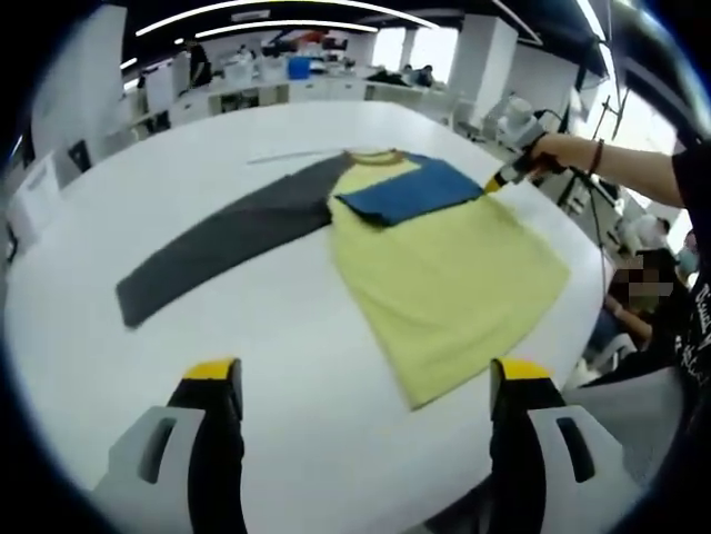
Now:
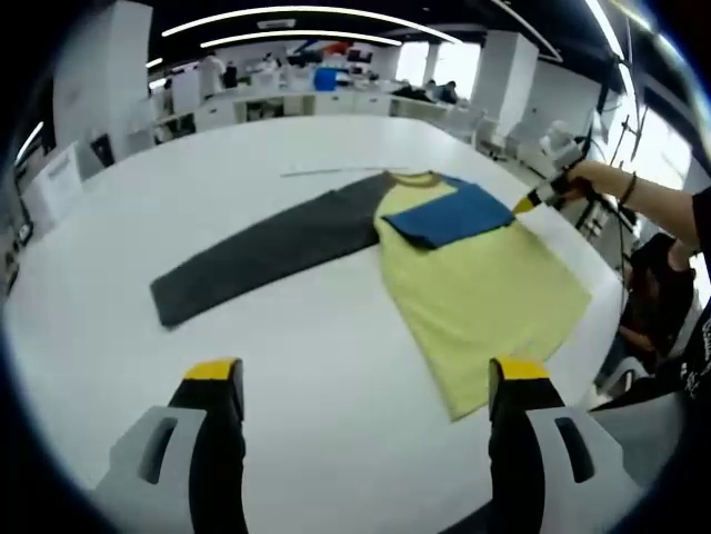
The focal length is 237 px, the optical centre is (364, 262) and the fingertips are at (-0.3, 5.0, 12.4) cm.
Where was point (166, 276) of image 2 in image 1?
[129, 276]
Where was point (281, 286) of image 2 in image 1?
[234, 274]
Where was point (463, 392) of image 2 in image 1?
[423, 379]
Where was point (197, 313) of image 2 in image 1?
[156, 309]
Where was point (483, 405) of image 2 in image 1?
[446, 393]
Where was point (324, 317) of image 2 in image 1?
[275, 302]
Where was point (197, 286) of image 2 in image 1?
[157, 283]
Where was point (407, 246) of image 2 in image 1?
[361, 224]
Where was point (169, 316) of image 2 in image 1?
[132, 315]
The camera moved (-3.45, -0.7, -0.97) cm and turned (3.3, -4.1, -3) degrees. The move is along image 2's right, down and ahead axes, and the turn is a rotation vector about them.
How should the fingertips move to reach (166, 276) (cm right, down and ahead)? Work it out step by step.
In image 1: (129, 276)
Lens distortion: too large to triangulate
Depth by eye ≈ 22.2 cm
Right of the camera ≈ -25.3 cm
Down from the camera ≈ 1.8 cm
From the fingertips = (right, down, depth) - fingertips = (-25.3, 1.8, 22.2) - (-0.3, 5.0, 12.4) = (-25.0, -3.2, 9.8) cm
Would the fingertips close on that exact spot? no
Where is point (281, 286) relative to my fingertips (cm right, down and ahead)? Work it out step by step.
In image 1: (234, 274)
Lens distortion: too large to triangulate
Depth by eye ≈ 24.2 cm
Right of the camera ≈ -8.9 cm
Down from the camera ≈ 2.6 cm
From the fingertips = (right, down, depth) - fingertips = (-8.9, 2.6, 24.2) - (-0.3, 5.0, 12.4) = (-8.6, -2.4, 11.8) cm
Would the fingertips close on that exact spot? no
